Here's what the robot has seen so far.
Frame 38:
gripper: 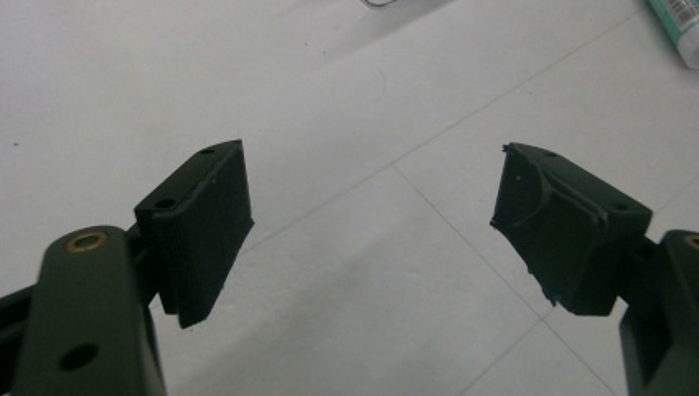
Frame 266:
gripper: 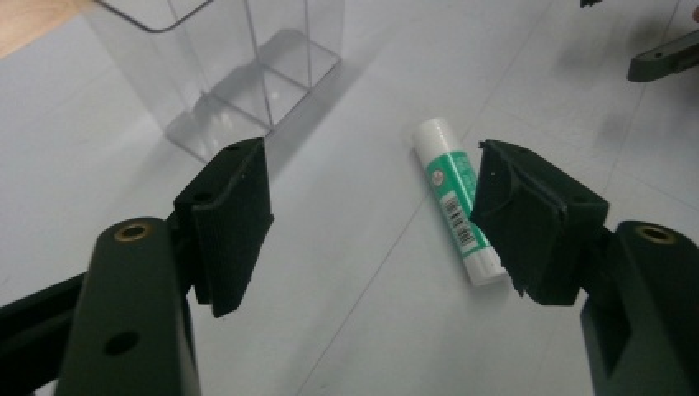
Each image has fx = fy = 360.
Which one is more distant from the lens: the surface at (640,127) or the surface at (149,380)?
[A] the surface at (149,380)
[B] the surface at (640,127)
B
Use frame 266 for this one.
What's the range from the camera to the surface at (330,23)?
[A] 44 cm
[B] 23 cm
B
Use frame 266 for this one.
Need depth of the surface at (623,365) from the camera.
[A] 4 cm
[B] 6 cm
B
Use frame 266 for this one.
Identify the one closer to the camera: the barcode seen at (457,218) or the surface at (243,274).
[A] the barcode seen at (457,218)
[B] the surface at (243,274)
B
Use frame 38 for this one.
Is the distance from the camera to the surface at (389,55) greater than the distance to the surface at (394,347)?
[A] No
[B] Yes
B
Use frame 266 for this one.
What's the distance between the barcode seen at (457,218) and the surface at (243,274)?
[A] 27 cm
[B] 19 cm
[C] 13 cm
C
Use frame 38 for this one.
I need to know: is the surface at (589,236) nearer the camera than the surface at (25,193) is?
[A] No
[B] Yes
B
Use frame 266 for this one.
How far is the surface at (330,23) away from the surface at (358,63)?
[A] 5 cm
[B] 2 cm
A
